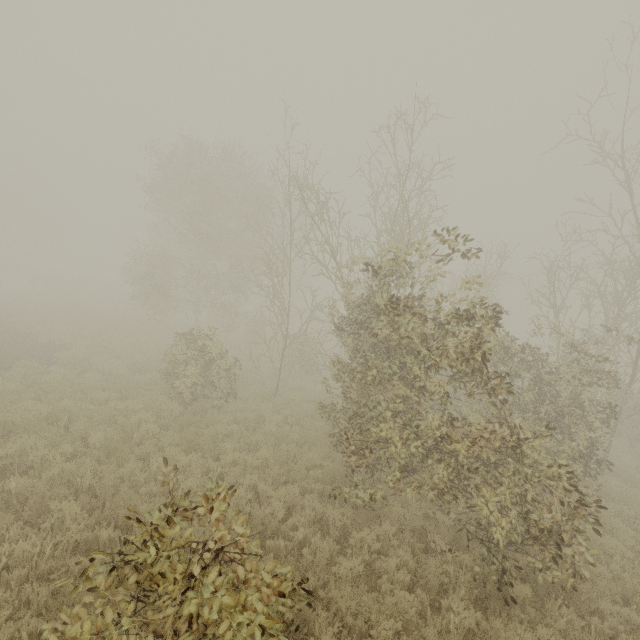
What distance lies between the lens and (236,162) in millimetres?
23312

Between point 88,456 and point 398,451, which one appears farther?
point 88,456

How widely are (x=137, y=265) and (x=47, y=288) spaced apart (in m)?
16.3

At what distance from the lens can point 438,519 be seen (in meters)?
7.64

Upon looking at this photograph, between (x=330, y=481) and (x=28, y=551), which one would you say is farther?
(x=330, y=481)

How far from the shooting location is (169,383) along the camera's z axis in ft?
39.2

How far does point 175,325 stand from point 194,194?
34.8ft

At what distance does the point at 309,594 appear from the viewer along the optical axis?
11.8ft

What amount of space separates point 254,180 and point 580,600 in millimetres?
25807

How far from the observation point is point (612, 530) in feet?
28.1

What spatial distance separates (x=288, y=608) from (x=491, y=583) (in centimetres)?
445

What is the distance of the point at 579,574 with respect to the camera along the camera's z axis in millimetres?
6305

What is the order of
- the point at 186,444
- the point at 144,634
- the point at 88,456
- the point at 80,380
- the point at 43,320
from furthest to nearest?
the point at 43,320
the point at 80,380
the point at 186,444
the point at 88,456
the point at 144,634

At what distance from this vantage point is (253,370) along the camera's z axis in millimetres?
18297

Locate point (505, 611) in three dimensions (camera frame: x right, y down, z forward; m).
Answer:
(3.26, 5.12, 5.62)

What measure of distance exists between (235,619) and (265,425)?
7.95 meters

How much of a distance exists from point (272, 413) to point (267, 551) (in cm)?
678

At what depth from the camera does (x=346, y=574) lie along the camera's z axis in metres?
5.46

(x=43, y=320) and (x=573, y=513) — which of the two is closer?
(x=573, y=513)

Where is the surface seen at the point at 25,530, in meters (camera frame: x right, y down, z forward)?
(-4.74, 3.39, 5.15)

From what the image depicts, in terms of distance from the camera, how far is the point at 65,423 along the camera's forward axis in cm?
902

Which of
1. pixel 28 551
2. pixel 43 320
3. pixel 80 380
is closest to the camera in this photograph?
pixel 28 551
